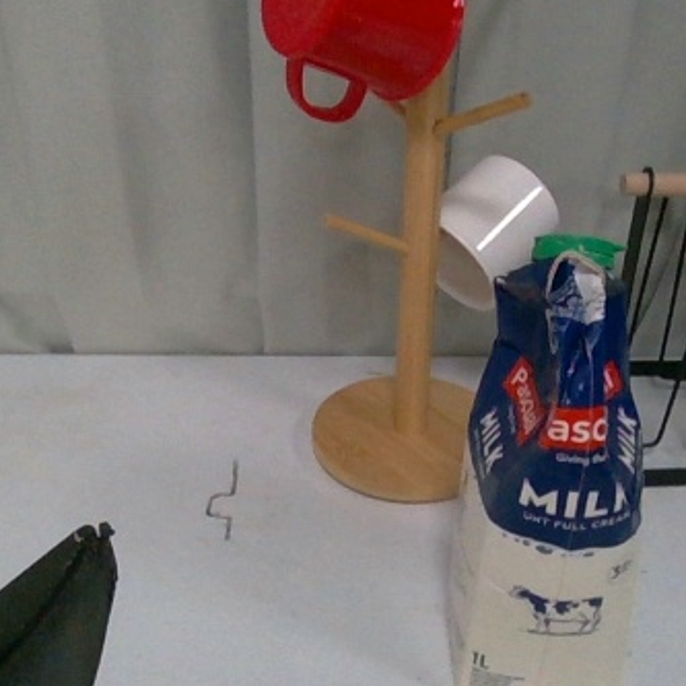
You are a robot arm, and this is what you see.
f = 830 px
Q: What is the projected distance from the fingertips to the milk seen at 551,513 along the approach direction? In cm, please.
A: 15.1 centimetres
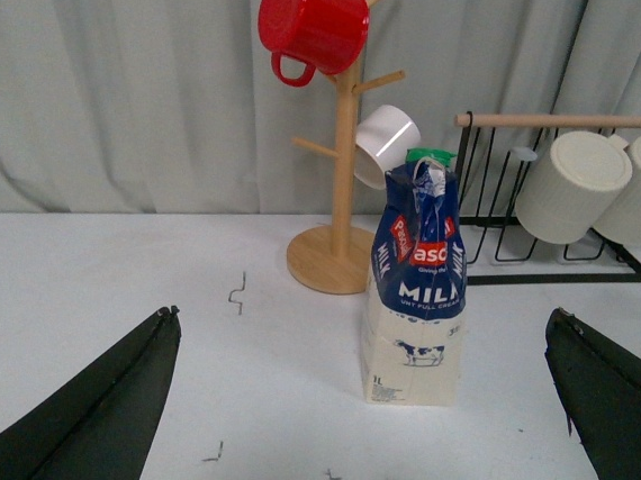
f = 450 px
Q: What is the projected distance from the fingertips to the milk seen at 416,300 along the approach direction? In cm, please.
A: 15.0 centimetres
